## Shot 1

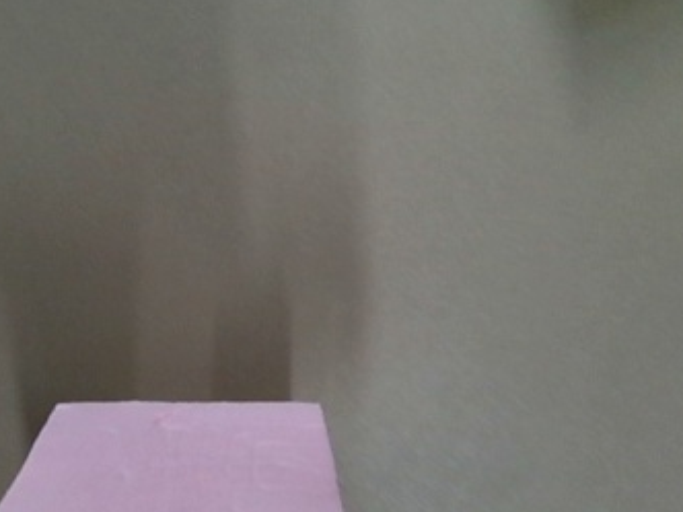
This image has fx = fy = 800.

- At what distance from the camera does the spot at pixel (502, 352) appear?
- Around 21.0 centimeters
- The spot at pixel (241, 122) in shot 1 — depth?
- Around 20.0 centimeters
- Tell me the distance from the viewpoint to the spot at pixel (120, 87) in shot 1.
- Around 19.7 centimeters
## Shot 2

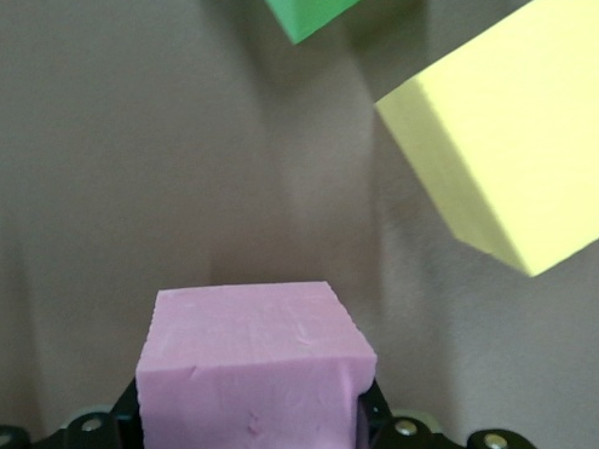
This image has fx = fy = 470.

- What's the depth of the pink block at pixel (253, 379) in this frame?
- Around 11.5 centimeters
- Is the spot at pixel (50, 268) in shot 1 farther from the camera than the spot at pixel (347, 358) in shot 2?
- Yes
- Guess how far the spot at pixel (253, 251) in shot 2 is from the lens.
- Around 18.1 centimeters
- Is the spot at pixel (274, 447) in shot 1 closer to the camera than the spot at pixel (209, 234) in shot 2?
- Yes
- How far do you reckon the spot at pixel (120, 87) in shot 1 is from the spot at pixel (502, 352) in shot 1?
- Around 11.8 centimeters
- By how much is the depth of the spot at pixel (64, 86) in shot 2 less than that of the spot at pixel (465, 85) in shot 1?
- 3.1 centimeters
